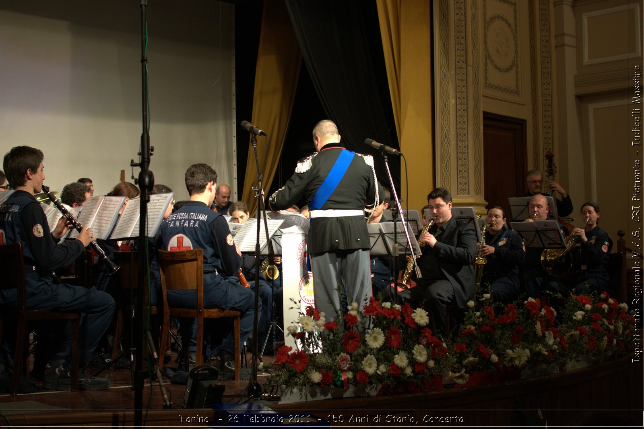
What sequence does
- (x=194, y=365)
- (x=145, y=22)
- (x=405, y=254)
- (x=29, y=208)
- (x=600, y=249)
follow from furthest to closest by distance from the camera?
(x=600, y=249) > (x=405, y=254) > (x=194, y=365) > (x=29, y=208) > (x=145, y=22)

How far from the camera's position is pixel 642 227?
29.7 ft

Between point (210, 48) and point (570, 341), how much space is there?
22.0 ft

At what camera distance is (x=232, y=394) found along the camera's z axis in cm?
369

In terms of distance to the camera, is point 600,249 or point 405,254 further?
point 600,249

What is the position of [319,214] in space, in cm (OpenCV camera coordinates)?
(-2, 0, 438)

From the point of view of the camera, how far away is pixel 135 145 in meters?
8.12

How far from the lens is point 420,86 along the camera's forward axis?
24.5 ft

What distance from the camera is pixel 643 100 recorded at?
8.77m

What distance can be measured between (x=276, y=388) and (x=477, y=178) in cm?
481

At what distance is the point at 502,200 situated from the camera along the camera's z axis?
852 centimetres

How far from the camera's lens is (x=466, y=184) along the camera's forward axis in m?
7.52

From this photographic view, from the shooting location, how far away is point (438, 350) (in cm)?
342

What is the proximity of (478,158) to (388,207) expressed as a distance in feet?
5.33

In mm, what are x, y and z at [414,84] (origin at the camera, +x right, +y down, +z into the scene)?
(1144, -1603, 7484)

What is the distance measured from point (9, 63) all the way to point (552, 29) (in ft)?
24.4

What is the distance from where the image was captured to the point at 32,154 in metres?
3.78

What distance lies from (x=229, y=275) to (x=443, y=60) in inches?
174

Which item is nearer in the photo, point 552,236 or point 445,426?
point 445,426

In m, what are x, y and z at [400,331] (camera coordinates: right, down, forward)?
(0.44, 0.66, 3.43)

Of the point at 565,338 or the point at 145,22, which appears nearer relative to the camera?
the point at 145,22

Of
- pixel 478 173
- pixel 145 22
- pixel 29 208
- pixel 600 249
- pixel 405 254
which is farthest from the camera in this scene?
pixel 478 173

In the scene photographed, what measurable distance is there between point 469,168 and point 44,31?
18.1ft
